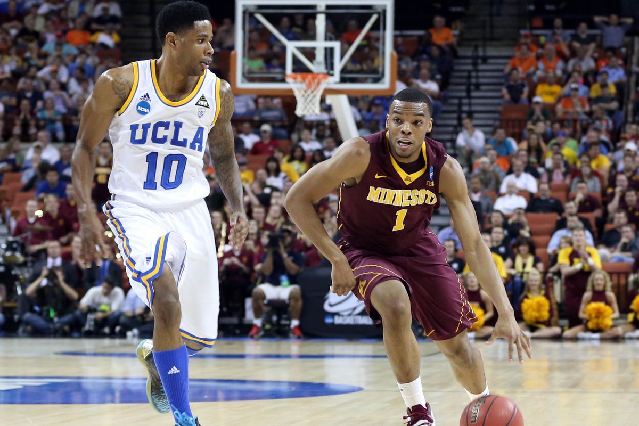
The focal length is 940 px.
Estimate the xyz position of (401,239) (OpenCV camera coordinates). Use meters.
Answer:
(0.46, 0.15, 5.26)

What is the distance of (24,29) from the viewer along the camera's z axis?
68.1ft

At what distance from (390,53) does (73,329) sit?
251 inches

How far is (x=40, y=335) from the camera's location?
1405 cm

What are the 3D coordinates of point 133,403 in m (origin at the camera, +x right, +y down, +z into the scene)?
(-1.30, 1.33, 6.56)

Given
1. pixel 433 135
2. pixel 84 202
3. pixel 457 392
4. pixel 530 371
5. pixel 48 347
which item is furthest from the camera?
pixel 433 135

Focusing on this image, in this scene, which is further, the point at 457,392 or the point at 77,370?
the point at 77,370

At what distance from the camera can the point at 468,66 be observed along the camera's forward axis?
66.0ft

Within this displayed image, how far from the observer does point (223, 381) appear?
26.4 feet

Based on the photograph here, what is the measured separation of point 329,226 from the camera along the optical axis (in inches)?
539

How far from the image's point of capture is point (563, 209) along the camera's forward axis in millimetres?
14656

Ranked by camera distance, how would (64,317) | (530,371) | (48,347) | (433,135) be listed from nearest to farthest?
(530,371), (48,347), (64,317), (433,135)

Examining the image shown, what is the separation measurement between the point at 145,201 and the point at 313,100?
8.01 m

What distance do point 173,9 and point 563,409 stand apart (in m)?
3.63

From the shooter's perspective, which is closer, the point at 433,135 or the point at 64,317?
the point at 64,317

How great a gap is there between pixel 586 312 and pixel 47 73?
12.1m

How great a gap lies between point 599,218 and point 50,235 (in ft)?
28.6

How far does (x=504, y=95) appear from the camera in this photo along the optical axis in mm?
18359

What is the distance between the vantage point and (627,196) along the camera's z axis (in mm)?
14289

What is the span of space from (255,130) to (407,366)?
13.2m

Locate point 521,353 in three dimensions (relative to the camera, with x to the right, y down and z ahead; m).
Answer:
(0.95, 0.66, 4.41)

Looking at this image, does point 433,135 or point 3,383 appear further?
point 433,135

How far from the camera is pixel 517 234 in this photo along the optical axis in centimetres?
1391
